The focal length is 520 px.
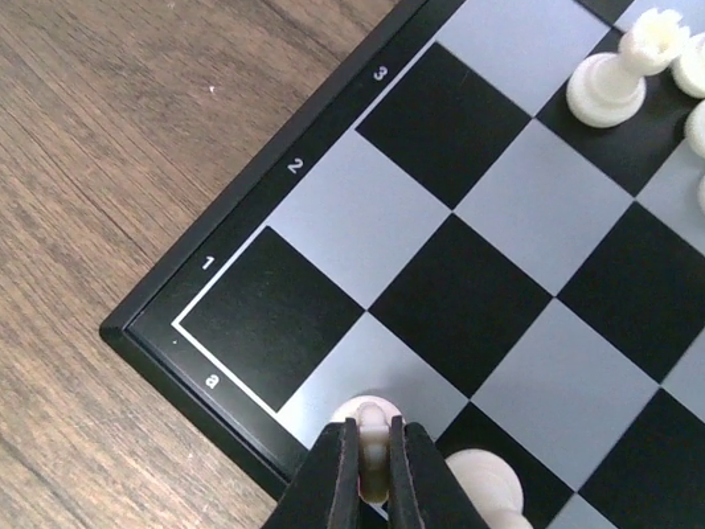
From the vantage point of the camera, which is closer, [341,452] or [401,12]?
[341,452]

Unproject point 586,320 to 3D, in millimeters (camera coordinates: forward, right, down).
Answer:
(120, 55, 13)

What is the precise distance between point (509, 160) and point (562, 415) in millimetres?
62

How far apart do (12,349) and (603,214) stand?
0.157 meters

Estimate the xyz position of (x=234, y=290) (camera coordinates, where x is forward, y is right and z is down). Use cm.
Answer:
(12.4, -2.8, 0.6)

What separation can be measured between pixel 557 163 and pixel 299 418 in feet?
0.286

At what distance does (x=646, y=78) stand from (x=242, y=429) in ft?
0.430

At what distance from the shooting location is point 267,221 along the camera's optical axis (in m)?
0.126

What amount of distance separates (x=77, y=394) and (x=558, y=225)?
5.18 inches

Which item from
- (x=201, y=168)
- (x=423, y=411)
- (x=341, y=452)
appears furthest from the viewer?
(x=201, y=168)

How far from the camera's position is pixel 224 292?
124mm

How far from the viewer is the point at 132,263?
142 mm

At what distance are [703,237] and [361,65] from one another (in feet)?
0.308

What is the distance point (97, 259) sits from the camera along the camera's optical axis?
142 mm

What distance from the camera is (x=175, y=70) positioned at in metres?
0.148

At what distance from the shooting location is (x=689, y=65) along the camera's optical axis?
122mm

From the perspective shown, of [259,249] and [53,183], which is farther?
[53,183]

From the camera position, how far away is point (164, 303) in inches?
4.89

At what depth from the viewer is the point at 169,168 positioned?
145 mm

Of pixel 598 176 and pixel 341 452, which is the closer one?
pixel 341 452

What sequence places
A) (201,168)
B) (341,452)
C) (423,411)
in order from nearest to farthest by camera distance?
(341,452), (423,411), (201,168)

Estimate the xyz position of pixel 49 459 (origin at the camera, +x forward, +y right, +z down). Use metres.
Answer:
(0.136, -0.080, 0.051)

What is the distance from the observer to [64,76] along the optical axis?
149 millimetres
